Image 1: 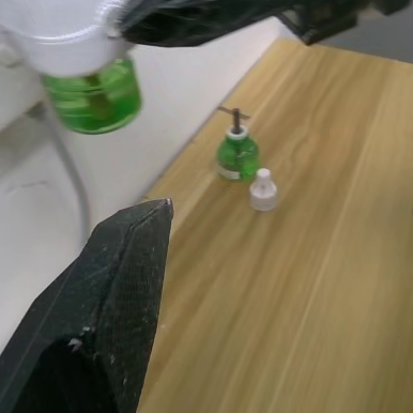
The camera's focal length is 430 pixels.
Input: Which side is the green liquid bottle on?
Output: left
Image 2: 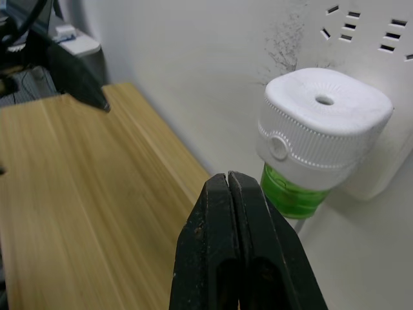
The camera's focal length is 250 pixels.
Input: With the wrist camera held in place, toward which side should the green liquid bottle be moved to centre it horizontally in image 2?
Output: left
